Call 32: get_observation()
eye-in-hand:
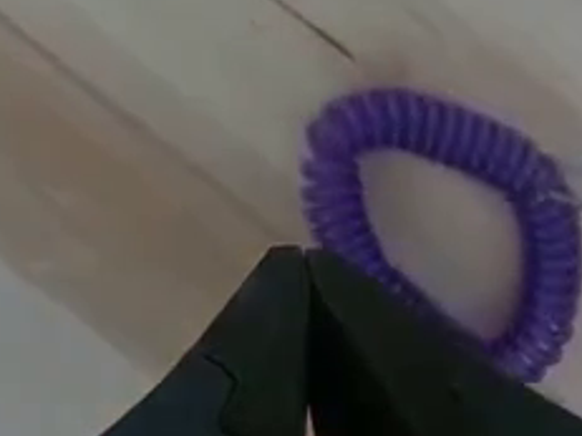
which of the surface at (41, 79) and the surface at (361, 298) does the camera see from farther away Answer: The surface at (41, 79).
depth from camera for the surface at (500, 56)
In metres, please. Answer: About 0.136 m.
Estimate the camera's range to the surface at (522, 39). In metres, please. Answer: About 0.136 m.
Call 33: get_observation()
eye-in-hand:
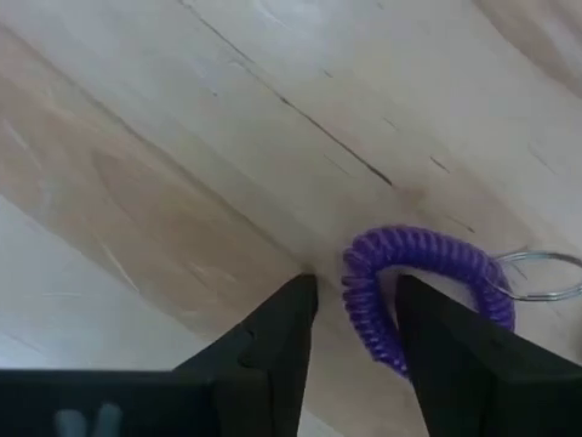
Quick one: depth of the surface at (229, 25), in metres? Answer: About 0.088 m.
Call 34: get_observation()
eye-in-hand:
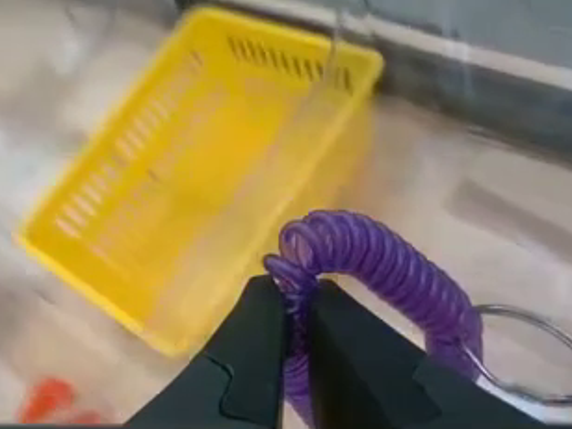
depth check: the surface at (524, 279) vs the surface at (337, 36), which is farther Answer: The surface at (337, 36).
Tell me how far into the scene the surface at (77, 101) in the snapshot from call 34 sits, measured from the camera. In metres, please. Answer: About 0.391 m.
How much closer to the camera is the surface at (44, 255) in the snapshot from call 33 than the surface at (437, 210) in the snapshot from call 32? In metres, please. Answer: 0.042 m.
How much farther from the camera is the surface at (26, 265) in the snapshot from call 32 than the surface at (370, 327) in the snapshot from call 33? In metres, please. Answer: 0.042 m.
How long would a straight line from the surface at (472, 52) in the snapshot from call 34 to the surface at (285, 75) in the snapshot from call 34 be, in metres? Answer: About 0.091 m.
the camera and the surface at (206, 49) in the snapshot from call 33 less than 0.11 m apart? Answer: Yes.
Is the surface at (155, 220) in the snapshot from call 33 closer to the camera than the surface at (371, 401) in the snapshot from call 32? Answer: No.
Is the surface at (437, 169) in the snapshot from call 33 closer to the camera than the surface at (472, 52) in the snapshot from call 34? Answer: Yes.
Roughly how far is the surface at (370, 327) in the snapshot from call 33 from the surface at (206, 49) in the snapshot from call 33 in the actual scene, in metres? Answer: About 0.078 m.
